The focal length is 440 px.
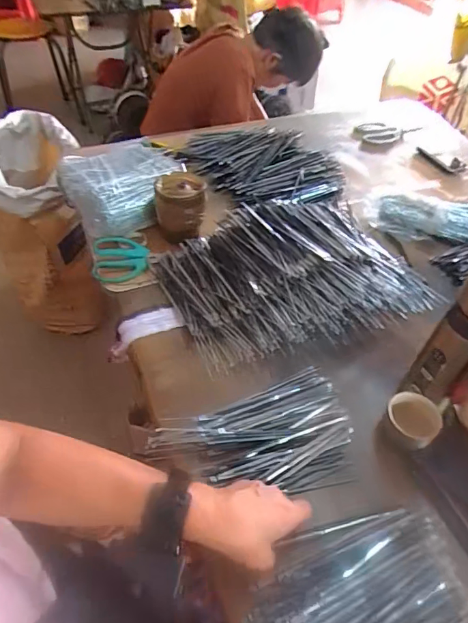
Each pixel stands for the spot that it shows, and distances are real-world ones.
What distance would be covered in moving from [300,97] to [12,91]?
1.41 metres

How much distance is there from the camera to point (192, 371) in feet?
1.99

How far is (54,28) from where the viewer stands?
1740 millimetres

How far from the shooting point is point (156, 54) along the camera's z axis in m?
1.68

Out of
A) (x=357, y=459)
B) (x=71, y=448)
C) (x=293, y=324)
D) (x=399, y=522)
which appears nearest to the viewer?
(x=71, y=448)

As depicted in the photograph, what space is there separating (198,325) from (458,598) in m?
0.43

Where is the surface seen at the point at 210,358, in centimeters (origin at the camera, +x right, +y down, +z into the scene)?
(-3.3, 6.5, 61.8)

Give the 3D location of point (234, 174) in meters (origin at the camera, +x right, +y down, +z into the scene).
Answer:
(0.001, -0.272, 0.881)

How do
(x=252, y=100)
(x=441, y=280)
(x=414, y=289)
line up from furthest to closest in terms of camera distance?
(x=252, y=100)
(x=441, y=280)
(x=414, y=289)

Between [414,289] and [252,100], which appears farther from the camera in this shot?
[252,100]

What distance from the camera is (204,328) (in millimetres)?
641

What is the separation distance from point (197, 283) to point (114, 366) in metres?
0.79

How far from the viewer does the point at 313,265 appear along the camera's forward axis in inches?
24.78

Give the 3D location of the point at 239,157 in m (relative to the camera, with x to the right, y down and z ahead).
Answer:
(0.010, -0.315, 0.906)

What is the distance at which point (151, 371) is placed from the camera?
1.965 ft

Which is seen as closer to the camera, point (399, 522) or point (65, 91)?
point (399, 522)

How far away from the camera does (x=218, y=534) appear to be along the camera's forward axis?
38.5 cm

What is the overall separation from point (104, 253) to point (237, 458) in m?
0.41

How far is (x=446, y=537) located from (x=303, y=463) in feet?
0.55

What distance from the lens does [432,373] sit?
523 millimetres

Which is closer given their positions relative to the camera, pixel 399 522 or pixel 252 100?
pixel 399 522

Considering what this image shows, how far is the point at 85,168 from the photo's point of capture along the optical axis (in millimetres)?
806

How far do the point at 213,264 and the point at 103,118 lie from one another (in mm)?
1527
